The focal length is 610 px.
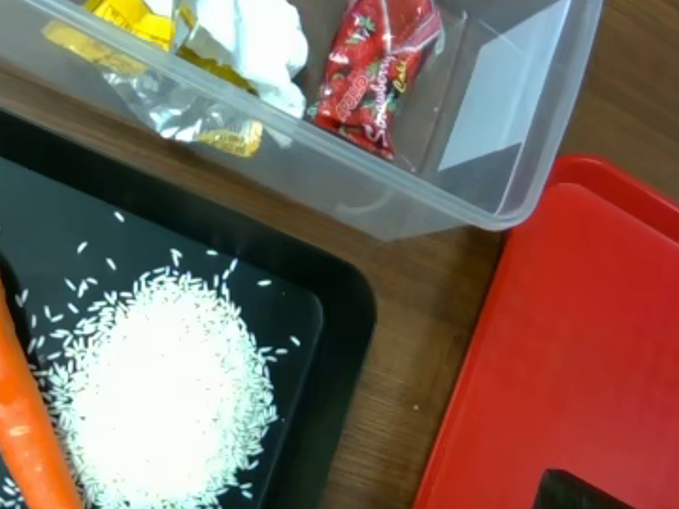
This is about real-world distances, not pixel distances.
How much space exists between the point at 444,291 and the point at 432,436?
0.267 ft

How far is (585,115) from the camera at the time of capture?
424 millimetres

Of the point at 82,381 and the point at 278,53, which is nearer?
the point at 82,381

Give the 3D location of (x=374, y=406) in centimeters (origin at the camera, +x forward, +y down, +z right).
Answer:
(33.3, 8.2, 1.8)

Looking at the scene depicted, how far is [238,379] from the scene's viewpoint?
30.1 centimetres

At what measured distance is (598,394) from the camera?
0.391 metres

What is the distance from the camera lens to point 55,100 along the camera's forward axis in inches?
11.26

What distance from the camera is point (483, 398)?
0.358m

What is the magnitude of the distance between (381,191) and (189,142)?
0.101 meters

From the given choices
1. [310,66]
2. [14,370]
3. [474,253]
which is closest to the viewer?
[14,370]

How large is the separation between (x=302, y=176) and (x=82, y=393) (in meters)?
0.145

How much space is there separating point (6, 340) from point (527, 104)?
0.835ft

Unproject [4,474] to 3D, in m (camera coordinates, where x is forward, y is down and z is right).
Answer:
(0.250, 0.099, -0.150)

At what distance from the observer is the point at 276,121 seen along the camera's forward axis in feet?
0.750

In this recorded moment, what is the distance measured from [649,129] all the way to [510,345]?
187 millimetres

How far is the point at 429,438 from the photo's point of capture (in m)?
0.343

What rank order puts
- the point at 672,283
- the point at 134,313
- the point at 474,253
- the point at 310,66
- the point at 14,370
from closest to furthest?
the point at 14,370 → the point at 134,313 → the point at 310,66 → the point at 474,253 → the point at 672,283

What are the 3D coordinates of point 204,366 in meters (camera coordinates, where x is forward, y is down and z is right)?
(0.294, 0.055, -0.067)

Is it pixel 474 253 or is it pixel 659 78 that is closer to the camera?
pixel 474 253

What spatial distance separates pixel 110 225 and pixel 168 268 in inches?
1.40

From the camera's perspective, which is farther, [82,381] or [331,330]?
[331,330]

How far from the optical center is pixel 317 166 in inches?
10.33

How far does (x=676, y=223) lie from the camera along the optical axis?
1.386ft
